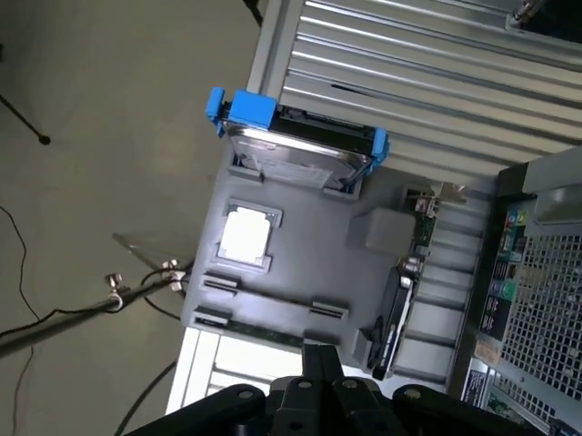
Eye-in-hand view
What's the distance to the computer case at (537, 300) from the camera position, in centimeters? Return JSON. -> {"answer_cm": 28.7}
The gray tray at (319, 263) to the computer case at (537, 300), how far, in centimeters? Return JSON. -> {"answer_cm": 18.9}
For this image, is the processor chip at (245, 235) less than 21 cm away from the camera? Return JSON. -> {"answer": false}
